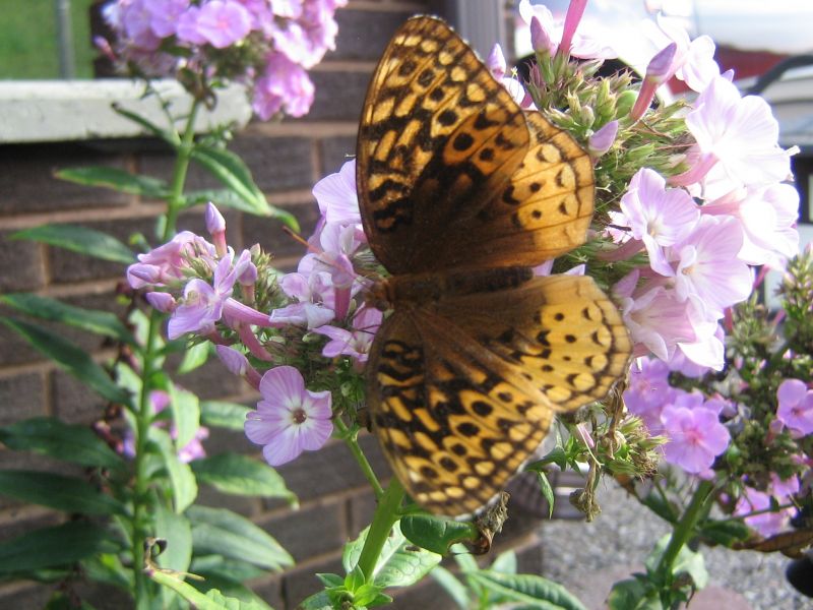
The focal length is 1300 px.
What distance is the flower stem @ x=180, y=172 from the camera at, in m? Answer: 0.362 metres
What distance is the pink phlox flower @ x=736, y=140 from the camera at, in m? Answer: 0.240 metres
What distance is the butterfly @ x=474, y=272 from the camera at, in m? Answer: 0.255 metres
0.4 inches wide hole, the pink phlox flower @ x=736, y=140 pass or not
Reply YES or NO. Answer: NO
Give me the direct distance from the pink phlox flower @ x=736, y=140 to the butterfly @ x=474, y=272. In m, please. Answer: 0.056 metres
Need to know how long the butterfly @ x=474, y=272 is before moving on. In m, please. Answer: 0.088 metres
